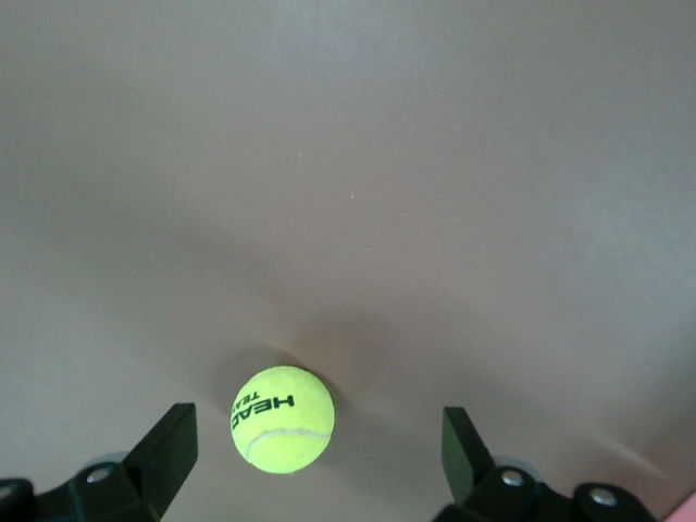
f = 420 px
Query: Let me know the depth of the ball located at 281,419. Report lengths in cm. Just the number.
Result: 24.4
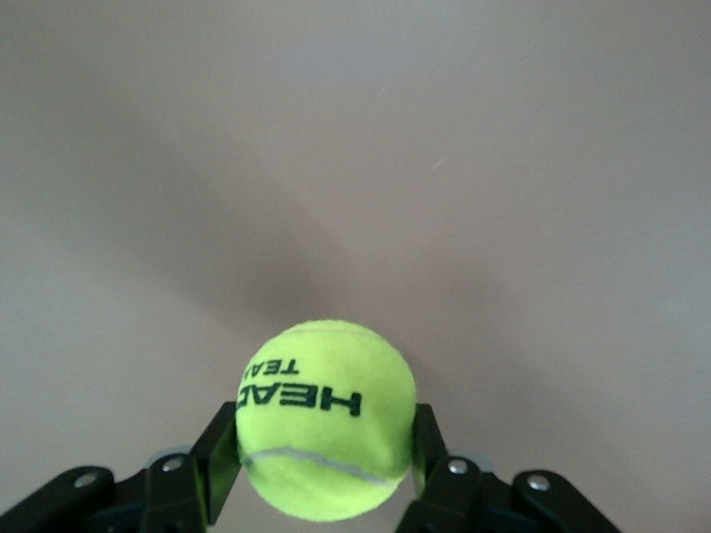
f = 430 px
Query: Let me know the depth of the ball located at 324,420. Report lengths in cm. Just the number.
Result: 12.4
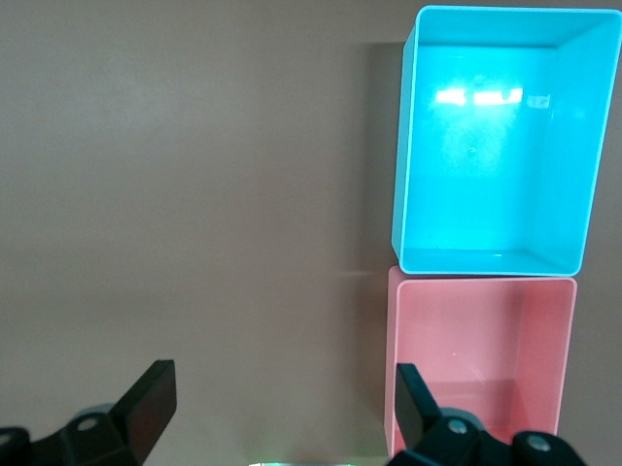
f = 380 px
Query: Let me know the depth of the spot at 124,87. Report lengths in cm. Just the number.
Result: 53.3
